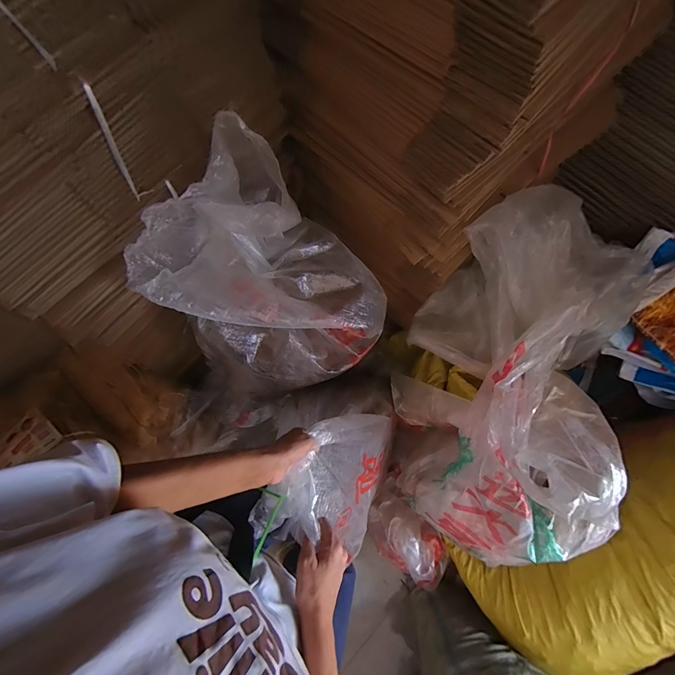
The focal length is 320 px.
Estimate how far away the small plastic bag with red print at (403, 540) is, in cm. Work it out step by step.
Opposite edges: (373, 501), (441, 578)
Actual span ≈ 33.3 cm
Apparent span = √((441 − 373)² + (578 − 501)²) = 103 px
Distance from the camera = focal length × actual span / apparent span = 320 × 33.3 / 103 = 103.5 cm
